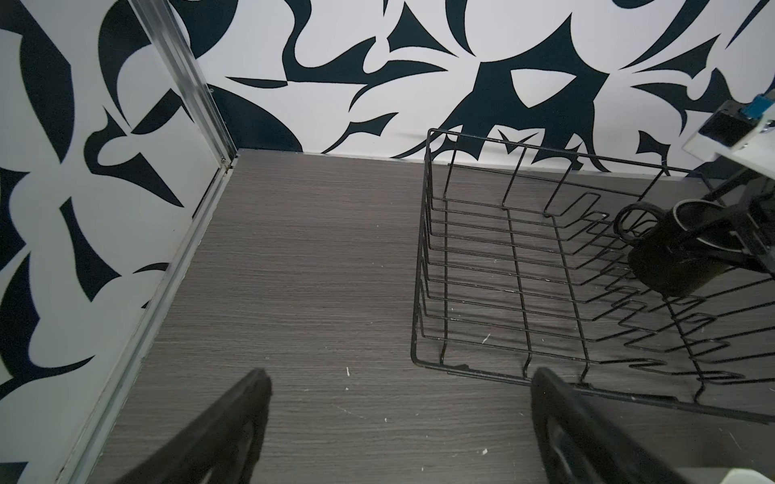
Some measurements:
Question: Would taping a card over the left half of the image leave the black mug at (674,263) mostly uncovered?
Answer: Yes

Question: The black mug at (674,263) would end up on which side, right or left, if the picture were turned through 180°?
Answer: Left

